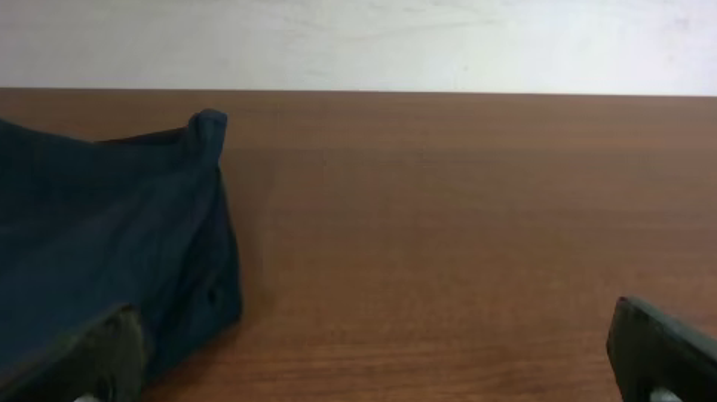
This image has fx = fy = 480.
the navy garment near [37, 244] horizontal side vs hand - Left.
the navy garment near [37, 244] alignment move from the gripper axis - Left: 0.199 m; down: 0.096 m.
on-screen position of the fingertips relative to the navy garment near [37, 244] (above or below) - Below.
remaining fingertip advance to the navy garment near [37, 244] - 0.155 m.
